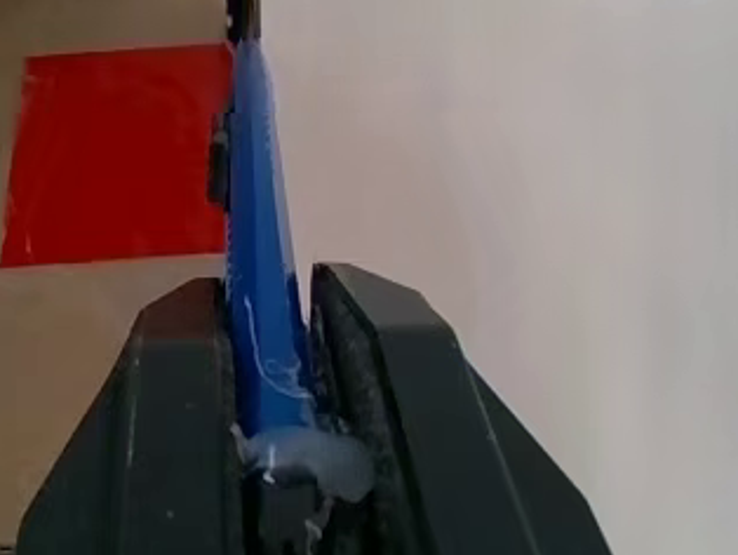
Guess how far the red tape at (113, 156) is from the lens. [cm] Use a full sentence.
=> The distance from the camera to the red tape at (113, 156) is 15.1 centimetres.
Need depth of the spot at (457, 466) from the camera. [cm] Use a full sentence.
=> Along the camera's viewing axis, the spot at (457, 466) is 6.6 centimetres out.
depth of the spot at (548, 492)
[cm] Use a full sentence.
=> The distance from the camera to the spot at (548, 492) is 6.8 centimetres.
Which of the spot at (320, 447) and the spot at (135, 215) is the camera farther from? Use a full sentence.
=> Of the spot at (320, 447) and the spot at (135, 215), the one with the larger depth is the spot at (135, 215).
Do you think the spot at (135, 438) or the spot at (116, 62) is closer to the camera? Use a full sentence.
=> Comparing how far the spot at (135, 438) and the spot at (116, 62) are from the camera, the nearer is the spot at (135, 438).
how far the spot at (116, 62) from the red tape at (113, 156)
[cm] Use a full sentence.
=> A straight line from the spot at (116, 62) to the red tape at (113, 156) would be 1.9 centimetres long.
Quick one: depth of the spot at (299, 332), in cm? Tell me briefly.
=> The depth of the spot at (299, 332) is 8.1 centimetres.
